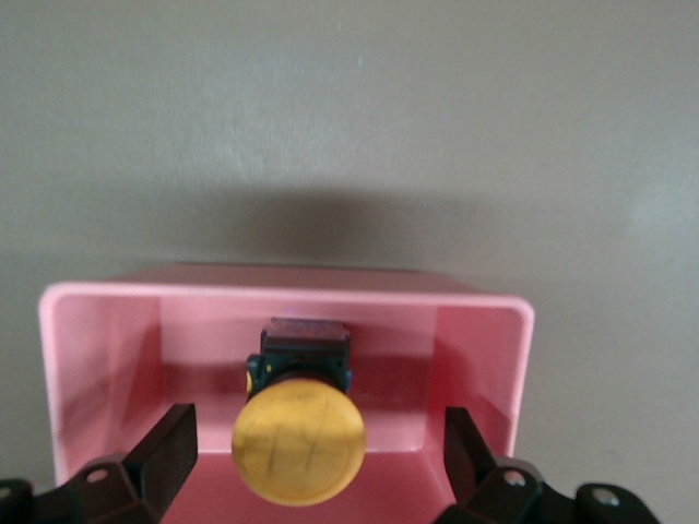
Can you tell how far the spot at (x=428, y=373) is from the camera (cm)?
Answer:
20.9cm
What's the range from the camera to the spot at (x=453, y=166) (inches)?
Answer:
7.6in
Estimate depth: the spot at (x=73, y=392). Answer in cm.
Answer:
12.5cm
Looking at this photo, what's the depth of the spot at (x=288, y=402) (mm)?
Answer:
117mm
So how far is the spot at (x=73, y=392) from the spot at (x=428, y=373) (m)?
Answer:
0.148m
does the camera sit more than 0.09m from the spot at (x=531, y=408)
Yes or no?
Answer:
yes
